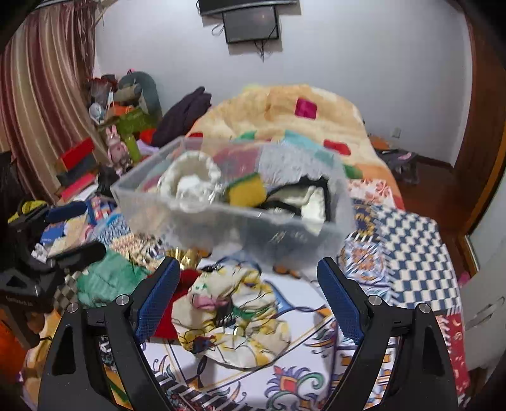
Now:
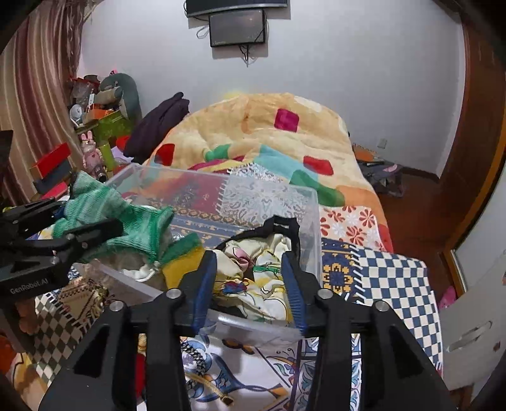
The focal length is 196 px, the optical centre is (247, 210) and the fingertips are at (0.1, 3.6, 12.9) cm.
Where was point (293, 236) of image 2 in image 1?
[325, 186]
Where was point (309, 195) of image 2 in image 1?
[332, 163]
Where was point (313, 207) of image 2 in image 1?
[337, 172]
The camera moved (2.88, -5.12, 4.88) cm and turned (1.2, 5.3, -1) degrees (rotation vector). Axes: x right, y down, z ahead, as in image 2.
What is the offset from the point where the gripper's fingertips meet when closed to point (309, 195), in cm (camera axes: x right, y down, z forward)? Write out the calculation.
Same point in image 1: (332, 163)
Lens distortion: too large to triangulate
Estimated depth: about 21.2 cm
Right of the camera: about 6.9 cm
Down from the camera: about -1.7 cm
Offset = (right, down, depth) - fingertips = (6.9, -1.7, 21.2) - (0.1, 3.6, 12.9) = (6.8, -5.3, 8.3) cm
Would closing now pinch that exact spot? no
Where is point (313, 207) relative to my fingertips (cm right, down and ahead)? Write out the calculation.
Same point in image 1: (337, 172)
Lens distortion: too large to triangulate
Estimated depth: about 18.9 cm
Right of the camera: about 6.6 cm
Down from the camera: about -0.2 cm
Offset = (right, down, depth) - fingertips = (6.6, -0.2, 18.9) - (0.1, 3.6, 12.9) = (6.5, -3.8, 6.0) cm
Would closing now pinch that exact spot? no
